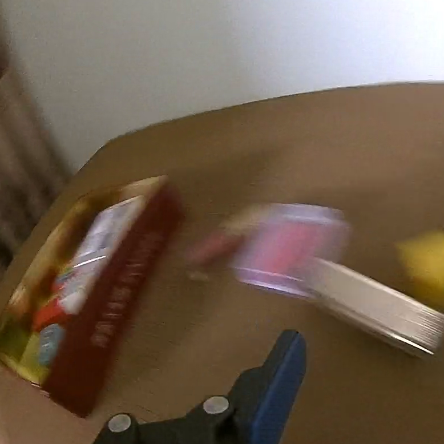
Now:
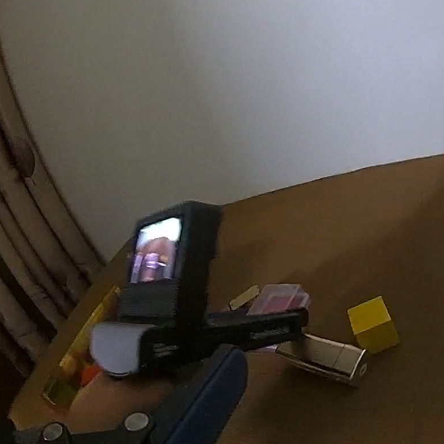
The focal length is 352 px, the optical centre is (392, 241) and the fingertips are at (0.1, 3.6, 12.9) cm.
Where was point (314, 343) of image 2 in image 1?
[360, 286]
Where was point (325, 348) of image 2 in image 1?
[377, 296]
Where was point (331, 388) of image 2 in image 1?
[392, 345]
